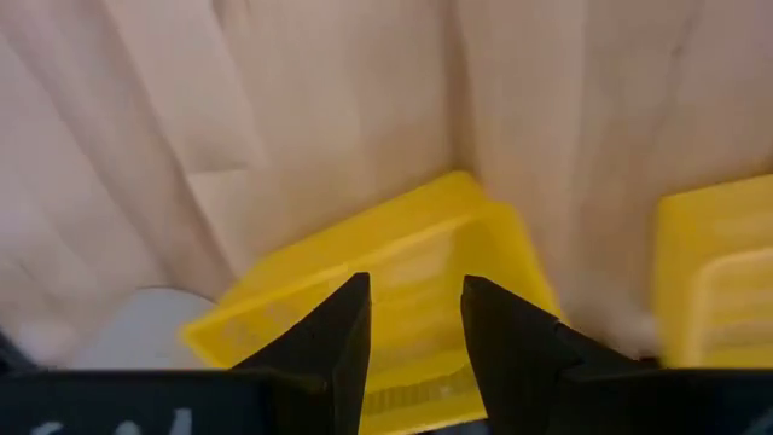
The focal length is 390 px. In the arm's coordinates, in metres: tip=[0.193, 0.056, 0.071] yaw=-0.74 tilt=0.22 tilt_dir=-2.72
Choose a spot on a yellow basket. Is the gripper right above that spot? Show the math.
Yellow basket: at (715, 219)
Going straight down, the gripper lands at: (424, 164)
Error right in the picture ~ 0.121 m
Error up in the picture ~ -0.010 m
Picture right, in the arm's axes = (cos(yaw), sin(yaw)) = (cos(-0.74), sin(-0.74)) = (0.738, -0.674)
Picture up, in the arm's axes = (-sin(yaw), cos(yaw)) = (0.674, 0.738)
Move = error right * picture right + error up * picture up = 0.121 * (0.738, -0.674) + (-0.010) * (0.674, 0.738) = (0.083, -0.089) m
Target = tip + move = (0.193, 0.056) + (0.083, -0.089) = (0.276, -0.033) m
Distance to move = sqrt(0.083**2 + (-0.089)**2) = 0.122 m
Lined up (within 0.02 m)? 0.122 >= 0.02, so no
